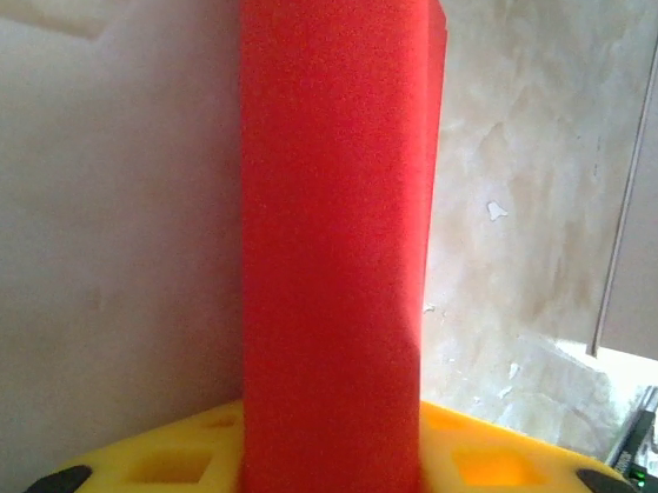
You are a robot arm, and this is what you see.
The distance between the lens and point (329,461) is 55mm.
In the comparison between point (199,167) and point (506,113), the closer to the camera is point (199,167).
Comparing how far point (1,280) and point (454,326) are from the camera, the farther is point (454,326).
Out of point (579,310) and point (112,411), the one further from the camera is point (579,310).
